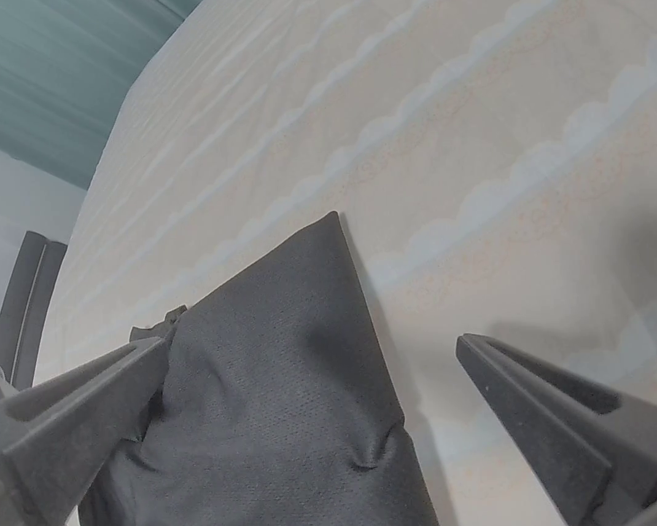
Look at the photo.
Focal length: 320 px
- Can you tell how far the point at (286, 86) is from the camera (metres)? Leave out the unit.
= 0.255
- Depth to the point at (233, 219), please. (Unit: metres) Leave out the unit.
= 0.245
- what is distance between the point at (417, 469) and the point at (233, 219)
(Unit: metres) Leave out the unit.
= 0.205
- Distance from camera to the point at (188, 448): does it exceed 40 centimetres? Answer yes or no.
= no
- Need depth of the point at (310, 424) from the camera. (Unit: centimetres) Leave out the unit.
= 13.2
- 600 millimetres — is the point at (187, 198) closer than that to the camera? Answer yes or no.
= yes
